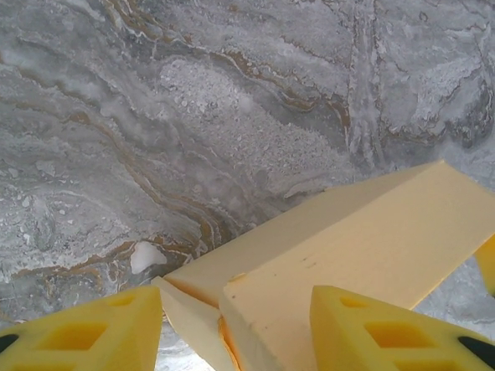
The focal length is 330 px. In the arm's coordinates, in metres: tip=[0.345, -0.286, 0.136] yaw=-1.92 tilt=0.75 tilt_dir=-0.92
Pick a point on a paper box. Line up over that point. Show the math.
Paper box: pixel (384, 238)
Spot straight below the gripper: (221, 298)
Error right in the picture ≈ 0.070 m
Error up in the picture ≈ 0.018 m
Picture right, in the arm's axes = (cos(yaw), sin(yaw)) = (cos(-1.92), sin(-1.92)) = (-0.342, -0.940)
Picture up, in the arm's axes = (-sin(yaw), cos(yaw)) = (0.940, -0.342)
Move = error right * picture right + error up * picture up = 0.070 * (-0.342, -0.940) + 0.018 * (0.940, -0.342) = (-0.007, -0.072) m
New position = tip + move = (0.345, -0.286) + (-0.007, -0.072) = (0.338, -0.358) m
Length of the move = sqrt((-0.007)^2 + (-0.072)^2) = 0.072 m
Lined up to begin with (within 0.02 m)? 0.072 >= 0.02, so no
